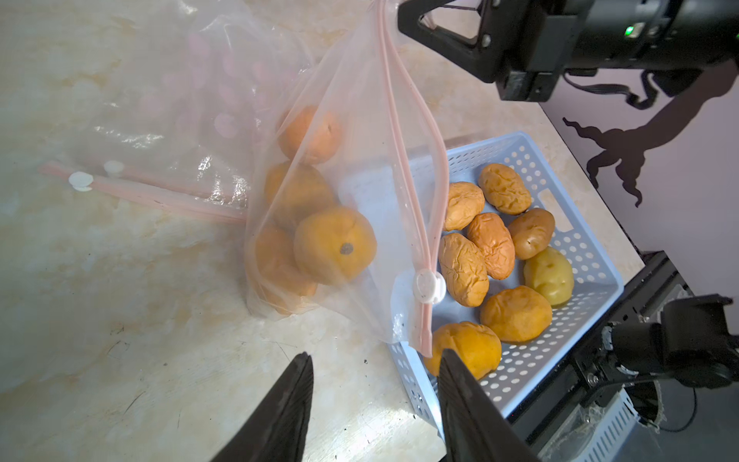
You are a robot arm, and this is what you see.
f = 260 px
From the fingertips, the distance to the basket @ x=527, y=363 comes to 26.6 centimetres.
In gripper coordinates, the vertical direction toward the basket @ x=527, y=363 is down.
